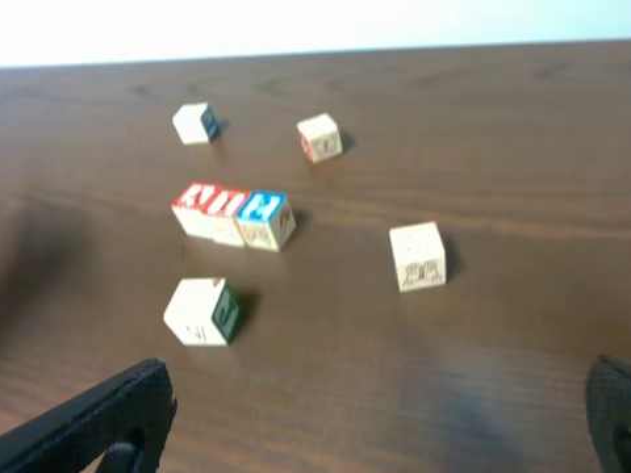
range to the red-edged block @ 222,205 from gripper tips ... 25.5 centimeters
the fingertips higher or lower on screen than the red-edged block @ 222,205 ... lower
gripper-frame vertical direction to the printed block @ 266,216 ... down
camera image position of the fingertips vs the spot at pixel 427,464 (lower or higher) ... higher
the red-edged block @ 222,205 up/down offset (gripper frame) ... 4.1 centimeters down
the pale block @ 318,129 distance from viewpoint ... 38.2 centimeters
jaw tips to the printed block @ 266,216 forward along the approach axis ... 20.8 centimeters
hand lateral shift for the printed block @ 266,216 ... 7.6 centimeters to the left
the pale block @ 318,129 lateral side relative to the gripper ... left
